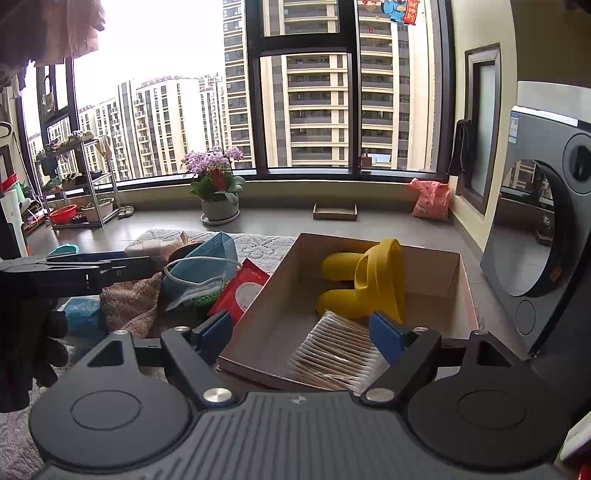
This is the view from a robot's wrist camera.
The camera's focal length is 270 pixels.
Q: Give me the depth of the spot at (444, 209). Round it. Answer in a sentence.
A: The distance from the camera to the spot at (444, 209) is 1.66 metres.
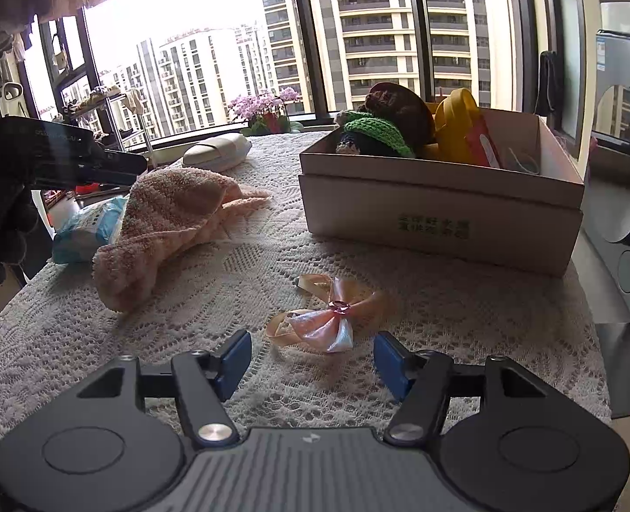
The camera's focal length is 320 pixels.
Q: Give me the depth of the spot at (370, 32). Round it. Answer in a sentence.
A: The distance from the camera to the spot at (370, 32) is 1.58 metres.
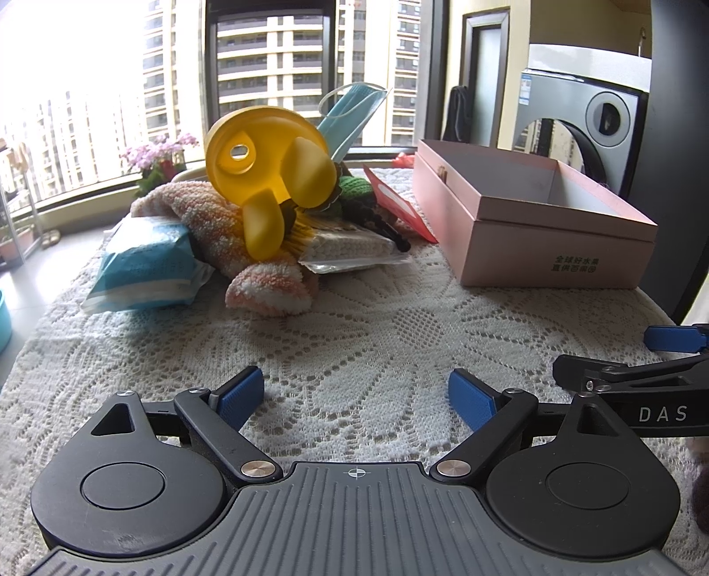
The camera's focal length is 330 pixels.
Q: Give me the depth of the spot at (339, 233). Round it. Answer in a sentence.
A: The distance from the camera to the spot at (339, 233) is 0.23 metres.
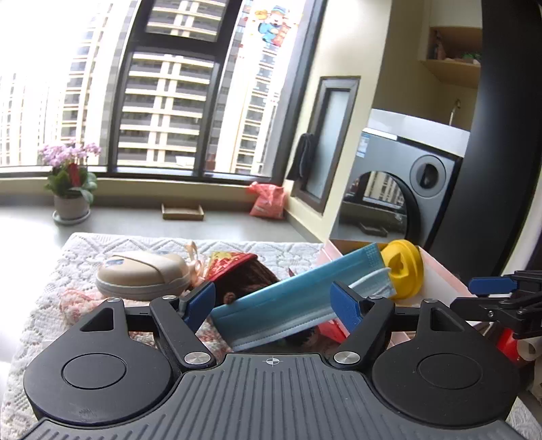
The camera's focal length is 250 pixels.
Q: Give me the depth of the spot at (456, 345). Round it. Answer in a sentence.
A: The distance from the camera to the spot at (456, 345) is 0.05 metres.
